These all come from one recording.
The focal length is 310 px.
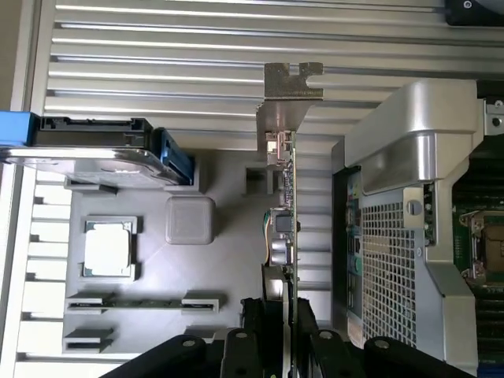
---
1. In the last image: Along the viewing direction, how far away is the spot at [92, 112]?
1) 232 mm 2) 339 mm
2
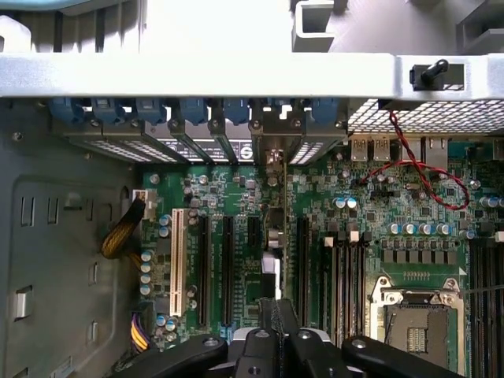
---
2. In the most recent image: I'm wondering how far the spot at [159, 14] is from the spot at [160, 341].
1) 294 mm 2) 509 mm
1
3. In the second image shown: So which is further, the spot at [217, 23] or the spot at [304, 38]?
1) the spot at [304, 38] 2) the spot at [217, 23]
2
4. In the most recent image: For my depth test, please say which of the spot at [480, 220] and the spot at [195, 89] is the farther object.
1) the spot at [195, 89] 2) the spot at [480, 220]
2
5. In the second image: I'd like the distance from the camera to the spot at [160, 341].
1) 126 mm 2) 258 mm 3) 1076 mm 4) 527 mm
2
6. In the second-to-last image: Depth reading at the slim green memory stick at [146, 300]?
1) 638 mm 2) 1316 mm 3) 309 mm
3
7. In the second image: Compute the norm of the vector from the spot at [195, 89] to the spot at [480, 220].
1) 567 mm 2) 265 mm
2
